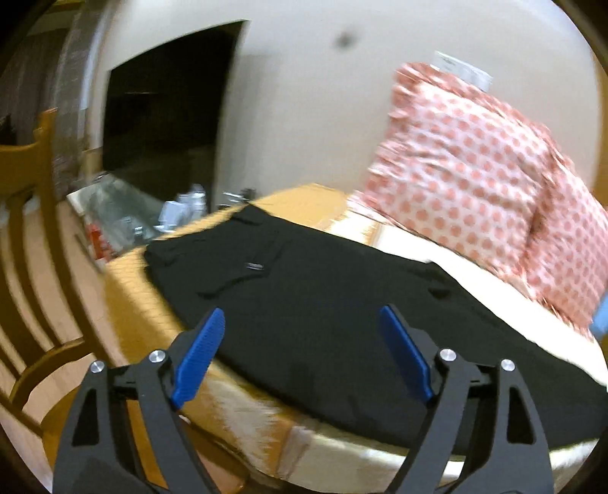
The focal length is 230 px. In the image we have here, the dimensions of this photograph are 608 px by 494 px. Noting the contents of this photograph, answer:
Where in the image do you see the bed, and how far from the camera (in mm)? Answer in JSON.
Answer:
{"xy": [266, 414], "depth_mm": 141}

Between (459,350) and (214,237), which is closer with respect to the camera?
(459,350)

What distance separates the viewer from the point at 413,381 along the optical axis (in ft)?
0.226

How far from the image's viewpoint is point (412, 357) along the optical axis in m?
0.073

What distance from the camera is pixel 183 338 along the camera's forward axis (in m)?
0.082

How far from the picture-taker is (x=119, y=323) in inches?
9.15

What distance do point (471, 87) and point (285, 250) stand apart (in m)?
0.670

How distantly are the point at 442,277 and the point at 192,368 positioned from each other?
0.346 meters

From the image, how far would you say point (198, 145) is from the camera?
664mm

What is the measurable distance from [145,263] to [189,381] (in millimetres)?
226

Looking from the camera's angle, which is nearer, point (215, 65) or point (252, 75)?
point (215, 65)

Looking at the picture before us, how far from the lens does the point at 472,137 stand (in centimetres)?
41.0

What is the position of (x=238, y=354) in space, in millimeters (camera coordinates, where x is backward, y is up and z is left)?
(-163, -81, 50)

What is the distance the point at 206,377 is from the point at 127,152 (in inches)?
47.39

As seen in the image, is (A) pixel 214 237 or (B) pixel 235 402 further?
(A) pixel 214 237

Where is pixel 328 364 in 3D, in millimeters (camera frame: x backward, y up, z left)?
(-174, -94, -21)

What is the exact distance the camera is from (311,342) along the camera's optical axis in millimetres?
188

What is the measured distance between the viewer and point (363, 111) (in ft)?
1.931
